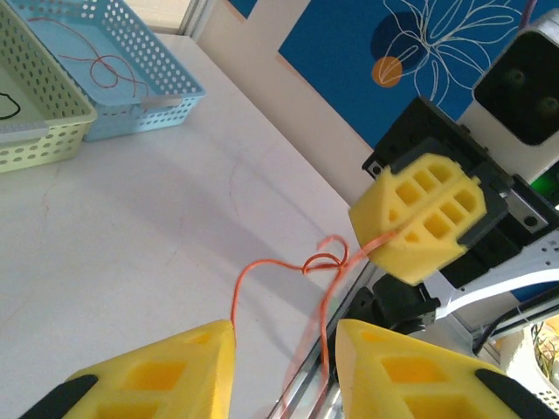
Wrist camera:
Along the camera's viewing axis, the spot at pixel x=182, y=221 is 0.50 m out.
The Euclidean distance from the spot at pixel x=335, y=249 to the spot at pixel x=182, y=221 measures 0.31 m.
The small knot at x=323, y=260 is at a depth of 0.63 m.
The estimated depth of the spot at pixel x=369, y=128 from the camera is 0.75 m.
